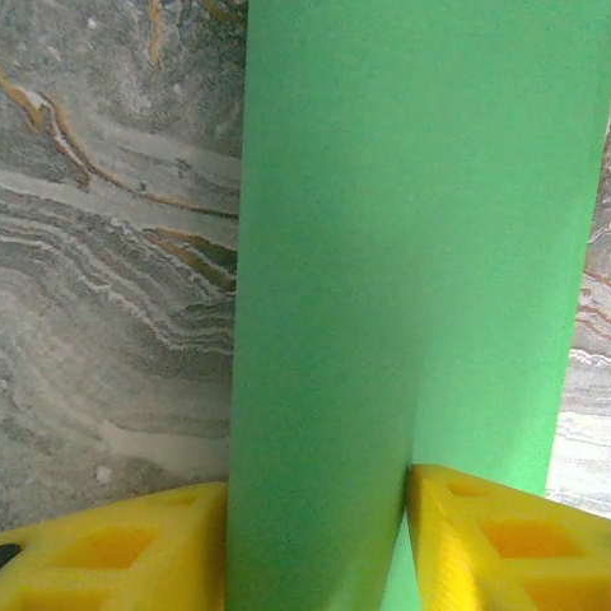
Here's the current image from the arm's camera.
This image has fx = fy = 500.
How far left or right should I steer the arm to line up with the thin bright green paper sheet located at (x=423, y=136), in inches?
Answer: 0.7 in to the right.
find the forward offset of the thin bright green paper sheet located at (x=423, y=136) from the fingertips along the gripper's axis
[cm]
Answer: Roughly 1.8 cm.
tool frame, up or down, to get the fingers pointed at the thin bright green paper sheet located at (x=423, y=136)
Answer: Up.
